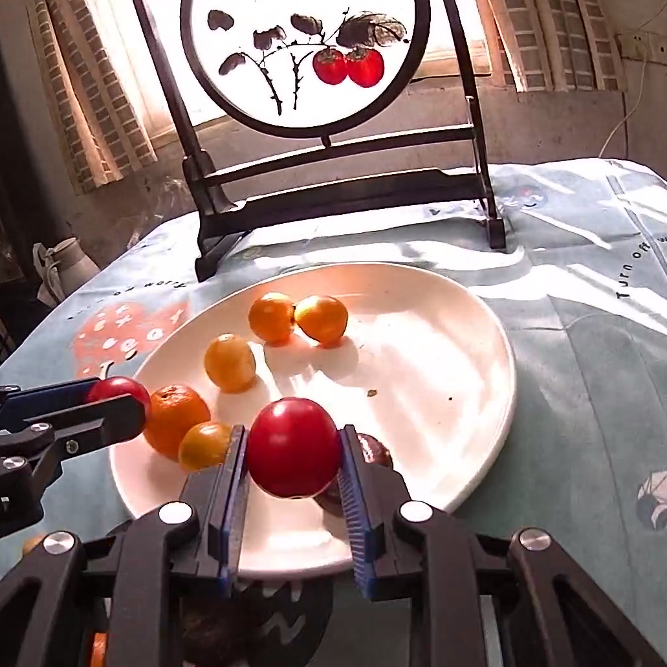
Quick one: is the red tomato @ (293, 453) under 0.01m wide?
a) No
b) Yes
a

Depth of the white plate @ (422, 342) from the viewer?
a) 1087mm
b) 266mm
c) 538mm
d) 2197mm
b

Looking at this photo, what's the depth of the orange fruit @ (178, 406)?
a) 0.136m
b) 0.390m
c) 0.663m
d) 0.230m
d

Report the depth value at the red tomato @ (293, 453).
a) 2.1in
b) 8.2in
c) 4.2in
c

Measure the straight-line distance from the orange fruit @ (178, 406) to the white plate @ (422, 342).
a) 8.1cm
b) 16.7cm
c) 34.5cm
b

